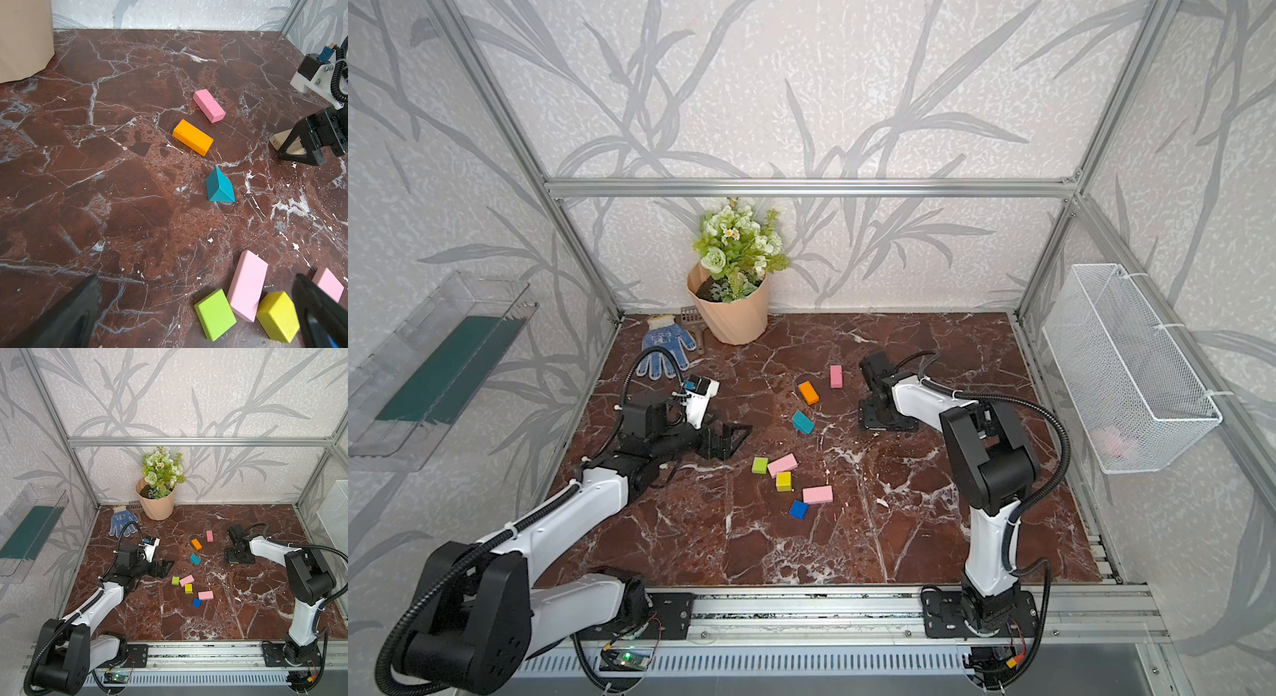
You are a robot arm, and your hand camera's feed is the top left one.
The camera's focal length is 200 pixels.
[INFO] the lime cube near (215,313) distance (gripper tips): 125 mm.
